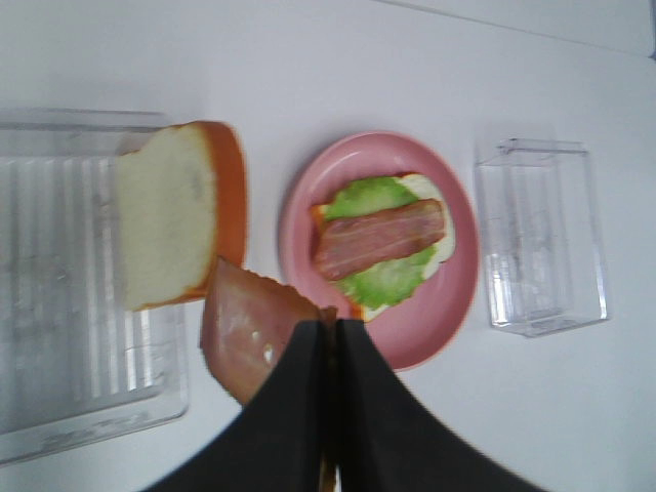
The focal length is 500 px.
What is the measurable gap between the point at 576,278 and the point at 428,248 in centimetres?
25.7

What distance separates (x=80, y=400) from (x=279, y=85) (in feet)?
0.93

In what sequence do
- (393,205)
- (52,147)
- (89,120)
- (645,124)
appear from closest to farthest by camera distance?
1. (89,120)
2. (52,147)
3. (393,205)
4. (645,124)

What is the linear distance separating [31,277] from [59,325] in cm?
3.6

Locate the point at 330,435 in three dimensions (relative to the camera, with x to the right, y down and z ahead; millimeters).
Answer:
(1, 43, 104)

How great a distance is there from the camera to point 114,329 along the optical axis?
0.35 m

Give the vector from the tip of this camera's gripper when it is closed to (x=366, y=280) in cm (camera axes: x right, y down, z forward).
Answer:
(3.4, 1.6, 30.2)

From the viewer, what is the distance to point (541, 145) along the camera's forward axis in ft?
1.74

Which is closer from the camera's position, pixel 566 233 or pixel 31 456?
pixel 31 456

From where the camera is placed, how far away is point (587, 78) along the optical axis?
0.67 metres

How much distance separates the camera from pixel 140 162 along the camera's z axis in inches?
12.53

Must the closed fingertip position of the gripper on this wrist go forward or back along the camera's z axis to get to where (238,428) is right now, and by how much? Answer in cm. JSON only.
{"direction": "back", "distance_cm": 4.6}

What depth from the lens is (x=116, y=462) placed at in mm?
343

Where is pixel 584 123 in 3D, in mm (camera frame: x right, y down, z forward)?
(330, -128, 651)

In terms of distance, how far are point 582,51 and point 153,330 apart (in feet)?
2.06

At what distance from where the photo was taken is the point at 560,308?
58.6 centimetres

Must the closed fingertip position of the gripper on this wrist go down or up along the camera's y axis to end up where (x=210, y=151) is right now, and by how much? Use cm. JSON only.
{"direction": "up", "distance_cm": 6.9}

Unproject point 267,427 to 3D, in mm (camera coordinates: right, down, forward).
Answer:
(-9, 30, 75)

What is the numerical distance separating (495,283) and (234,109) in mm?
324

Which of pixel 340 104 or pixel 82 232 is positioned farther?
pixel 340 104

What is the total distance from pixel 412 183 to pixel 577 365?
0.32 m

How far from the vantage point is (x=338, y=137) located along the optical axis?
1.515 feet

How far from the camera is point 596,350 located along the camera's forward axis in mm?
611

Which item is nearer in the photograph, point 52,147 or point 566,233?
point 52,147

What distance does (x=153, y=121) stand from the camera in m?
0.34

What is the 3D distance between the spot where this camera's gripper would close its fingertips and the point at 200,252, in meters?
0.16

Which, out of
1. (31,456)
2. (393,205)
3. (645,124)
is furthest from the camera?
(645,124)
